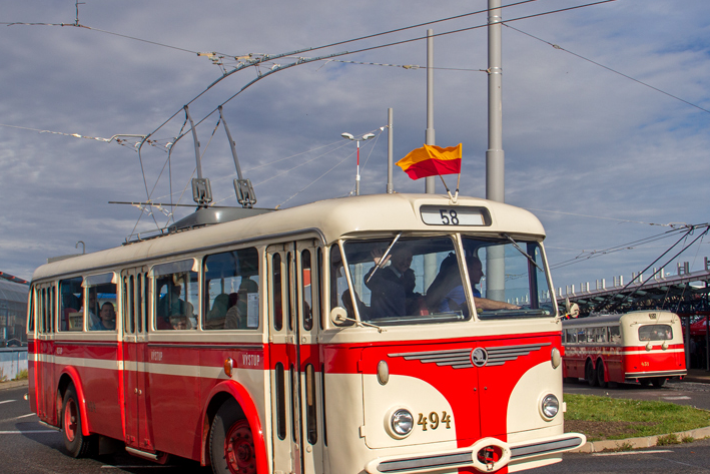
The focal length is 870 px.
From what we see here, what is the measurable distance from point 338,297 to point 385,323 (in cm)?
44

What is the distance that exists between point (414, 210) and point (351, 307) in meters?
1.04

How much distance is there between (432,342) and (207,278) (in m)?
2.91

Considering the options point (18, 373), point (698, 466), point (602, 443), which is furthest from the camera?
point (18, 373)

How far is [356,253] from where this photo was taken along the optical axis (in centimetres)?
703

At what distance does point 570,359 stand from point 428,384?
3203cm

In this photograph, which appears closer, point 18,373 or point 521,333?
point 521,333

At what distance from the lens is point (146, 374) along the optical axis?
9.98 m

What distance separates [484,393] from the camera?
7107 mm

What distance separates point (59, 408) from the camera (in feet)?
42.0

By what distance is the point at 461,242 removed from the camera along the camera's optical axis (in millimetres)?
7460

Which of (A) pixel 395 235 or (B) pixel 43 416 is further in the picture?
(B) pixel 43 416

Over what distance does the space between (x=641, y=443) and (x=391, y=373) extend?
24.0ft

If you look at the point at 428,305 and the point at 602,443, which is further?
the point at 602,443

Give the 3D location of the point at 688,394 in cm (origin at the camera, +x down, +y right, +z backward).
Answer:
(478, 1012, -2584)

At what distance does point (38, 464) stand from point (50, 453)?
3.87ft

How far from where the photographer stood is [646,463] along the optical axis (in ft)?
35.6

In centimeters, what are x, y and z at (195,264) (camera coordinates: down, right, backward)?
(28, -165, -910)

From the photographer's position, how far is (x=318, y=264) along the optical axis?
714cm

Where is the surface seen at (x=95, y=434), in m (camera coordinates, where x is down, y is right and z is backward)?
(2.68, -3.51, -11.94)

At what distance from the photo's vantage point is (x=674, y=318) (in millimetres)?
32506

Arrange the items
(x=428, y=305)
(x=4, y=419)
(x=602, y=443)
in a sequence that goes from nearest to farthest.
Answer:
(x=428, y=305) → (x=602, y=443) → (x=4, y=419)

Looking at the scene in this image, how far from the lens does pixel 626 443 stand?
1246 centimetres
